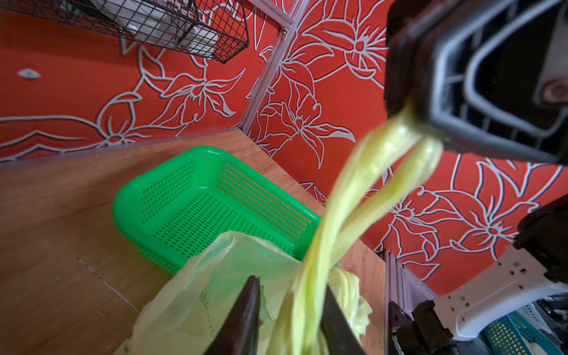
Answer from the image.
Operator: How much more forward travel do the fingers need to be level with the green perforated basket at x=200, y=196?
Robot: 12.7 in from the fingertips.
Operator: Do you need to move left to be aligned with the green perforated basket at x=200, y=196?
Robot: yes
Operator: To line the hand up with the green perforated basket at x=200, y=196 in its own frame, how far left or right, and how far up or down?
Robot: You'd move 7.9 in left and 6.6 in down.
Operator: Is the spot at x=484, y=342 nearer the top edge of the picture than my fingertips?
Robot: No.
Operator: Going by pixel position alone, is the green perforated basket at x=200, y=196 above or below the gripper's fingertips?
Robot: In the image, the green perforated basket at x=200, y=196 is above the gripper's fingertips.
